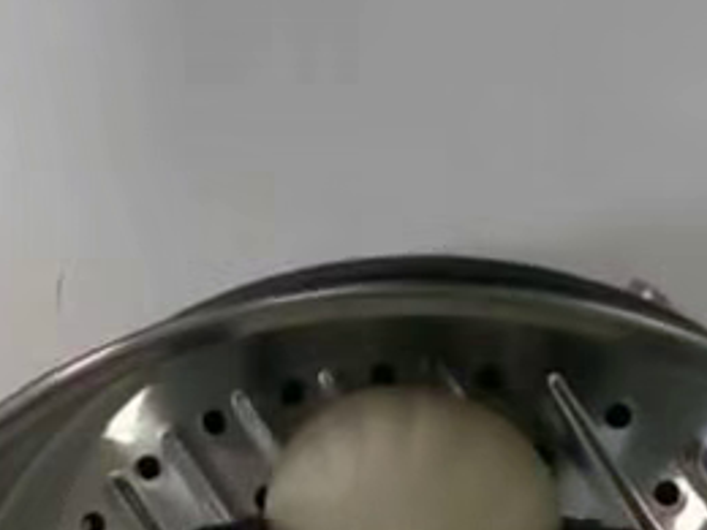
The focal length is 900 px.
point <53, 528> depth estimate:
24.4 cm.
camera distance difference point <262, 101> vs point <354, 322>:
15.8 cm.
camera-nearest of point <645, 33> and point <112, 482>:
Point <112, 482>.
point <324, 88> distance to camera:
38.8 cm.
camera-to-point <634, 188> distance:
38.2 cm.
